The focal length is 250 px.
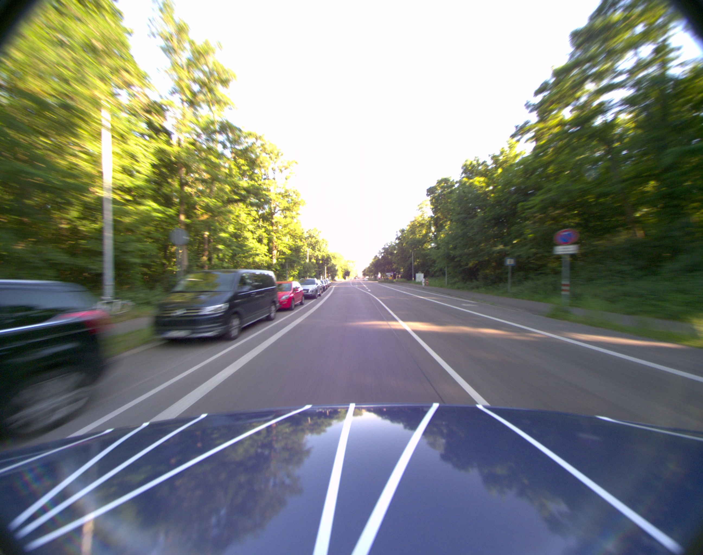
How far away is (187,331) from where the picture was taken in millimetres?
5718

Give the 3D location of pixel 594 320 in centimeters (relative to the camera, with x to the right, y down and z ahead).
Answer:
(816, 137, 833)

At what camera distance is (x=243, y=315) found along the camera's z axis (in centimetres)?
701

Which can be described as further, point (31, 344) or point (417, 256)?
point (417, 256)

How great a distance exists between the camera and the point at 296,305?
13.2 m

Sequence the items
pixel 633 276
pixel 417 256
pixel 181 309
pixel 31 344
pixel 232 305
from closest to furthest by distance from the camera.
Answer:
pixel 31 344 → pixel 181 309 → pixel 232 305 → pixel 633 276 → pixel 417 256

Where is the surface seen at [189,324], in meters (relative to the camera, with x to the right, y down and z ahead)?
(-3.75, 1.02, 5.67)

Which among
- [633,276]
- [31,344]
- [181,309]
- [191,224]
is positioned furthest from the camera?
[191,224]

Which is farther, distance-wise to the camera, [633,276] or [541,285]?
[541,285]

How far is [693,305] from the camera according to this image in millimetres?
8923

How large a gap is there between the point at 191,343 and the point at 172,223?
39.8 feet

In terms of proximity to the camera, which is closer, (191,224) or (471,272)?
(191,224)

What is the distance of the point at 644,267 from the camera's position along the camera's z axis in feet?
41.3

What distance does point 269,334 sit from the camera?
7.62m

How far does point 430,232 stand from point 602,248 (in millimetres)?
40364

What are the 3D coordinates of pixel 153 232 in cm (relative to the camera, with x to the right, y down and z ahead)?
(-1156, -276, 1433)

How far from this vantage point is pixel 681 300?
9.22 metres

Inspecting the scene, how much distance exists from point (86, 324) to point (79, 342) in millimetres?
276

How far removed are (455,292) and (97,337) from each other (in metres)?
27.2

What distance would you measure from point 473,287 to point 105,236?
1182 inches

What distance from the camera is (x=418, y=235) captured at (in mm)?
60954

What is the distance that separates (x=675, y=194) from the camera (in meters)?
12.0

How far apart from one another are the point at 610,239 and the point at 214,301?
2043cm
